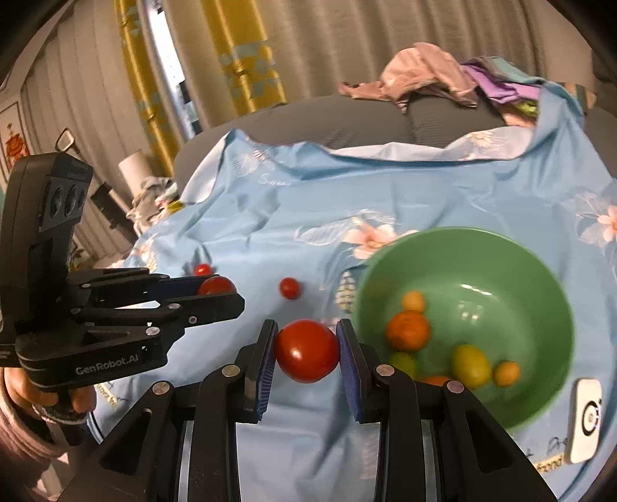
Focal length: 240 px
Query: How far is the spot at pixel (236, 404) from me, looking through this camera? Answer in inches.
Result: 2.6
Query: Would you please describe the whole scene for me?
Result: A black gripper holds a red tomato above a floral cloth, beside a green bowl containing several round, fruit-like items. Another black gripper, with a person's hand at its handle, is on the left near more small red items. Behind them are a dark sofa with crumpled fabrics on it and long curtains.
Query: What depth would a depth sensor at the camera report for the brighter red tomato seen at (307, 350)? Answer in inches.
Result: 3.9
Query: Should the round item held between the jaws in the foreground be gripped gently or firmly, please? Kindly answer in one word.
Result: Gently
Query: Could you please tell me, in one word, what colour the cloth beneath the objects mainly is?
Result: Blue
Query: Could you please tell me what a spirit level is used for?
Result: Checking whether a surface is level
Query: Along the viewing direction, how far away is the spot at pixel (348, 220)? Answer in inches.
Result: 13.7
